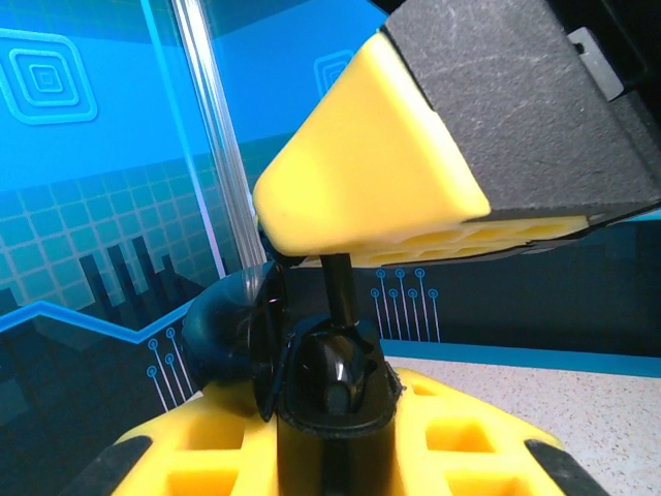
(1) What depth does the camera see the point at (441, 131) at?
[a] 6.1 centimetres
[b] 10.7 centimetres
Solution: a
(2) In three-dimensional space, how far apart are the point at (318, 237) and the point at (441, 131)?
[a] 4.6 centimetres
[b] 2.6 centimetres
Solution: b
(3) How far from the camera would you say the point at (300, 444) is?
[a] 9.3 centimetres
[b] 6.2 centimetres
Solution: b
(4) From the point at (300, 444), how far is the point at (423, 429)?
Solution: 2.0 centimetres
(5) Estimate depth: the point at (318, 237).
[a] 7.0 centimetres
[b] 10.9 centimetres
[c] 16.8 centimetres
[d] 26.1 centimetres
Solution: a
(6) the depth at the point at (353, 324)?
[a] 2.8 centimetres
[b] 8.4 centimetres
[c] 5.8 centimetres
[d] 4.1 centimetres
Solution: b
